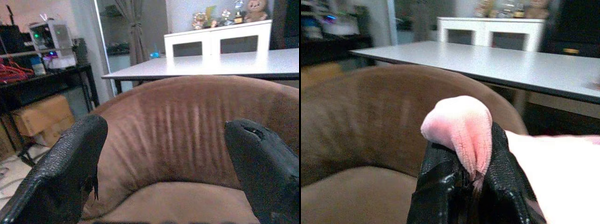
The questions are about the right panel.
The depth of the long white table at (487, 61) is 87.8 centimeters.
The estimated depth of point (314, 120) from the camera is 64.8 centimeters.
A string stretched from point (412, 172) to the pink pillow at (462, 128) would measure 68.3 centimeters.
As for the brown round-backed sofa chair at (371, 112) and the blurred white cabinet at (487, 30), the farther away is the blurred white cabinet.
The pink pillow at (462, 128) lies at roughly 6.3 centimeters from the camera.
The depth of point (493, 169) is 6.1 centimeters.
Seen from the camera, of point (412, 172) and point (432, 63) the further one is point (432, 63).
